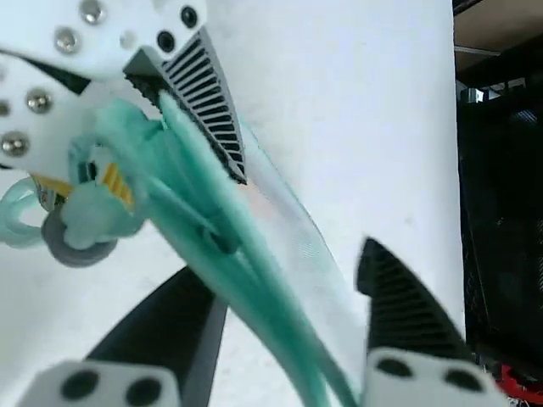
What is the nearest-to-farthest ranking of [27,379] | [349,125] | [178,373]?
[178,373] → [27,379] → [349,125]

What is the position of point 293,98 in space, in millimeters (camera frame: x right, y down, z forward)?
(12, -98, 358)

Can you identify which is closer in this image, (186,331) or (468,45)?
(186,331)

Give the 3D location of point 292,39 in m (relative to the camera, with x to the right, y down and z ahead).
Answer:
(0.011, -0.155, 0.361)

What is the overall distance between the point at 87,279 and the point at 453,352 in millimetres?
250

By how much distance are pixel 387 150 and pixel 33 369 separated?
0.363 m

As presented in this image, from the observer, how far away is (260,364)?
32.7 cm

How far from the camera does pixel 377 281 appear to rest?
11.0cm

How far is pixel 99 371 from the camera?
7.5cm

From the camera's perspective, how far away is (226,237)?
0.108m

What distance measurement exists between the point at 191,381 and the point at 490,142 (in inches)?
27.84

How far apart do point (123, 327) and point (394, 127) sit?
38.7 cm

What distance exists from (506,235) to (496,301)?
11.0 centimetres

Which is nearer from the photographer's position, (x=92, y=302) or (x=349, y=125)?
(x=92, y=302)

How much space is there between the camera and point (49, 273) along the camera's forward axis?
254mm

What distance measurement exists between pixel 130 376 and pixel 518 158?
676 millimetres

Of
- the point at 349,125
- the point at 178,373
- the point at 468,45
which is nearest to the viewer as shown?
the point at 178,373

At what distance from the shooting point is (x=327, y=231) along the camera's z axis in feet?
1.212

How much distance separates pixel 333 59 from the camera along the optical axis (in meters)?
0.384

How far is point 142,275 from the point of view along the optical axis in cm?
28.3

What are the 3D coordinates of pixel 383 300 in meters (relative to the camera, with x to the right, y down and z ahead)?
(0.027, 0.026, 0.102)

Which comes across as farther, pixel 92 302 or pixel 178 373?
pixel 92 302

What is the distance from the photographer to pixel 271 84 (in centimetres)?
34.7
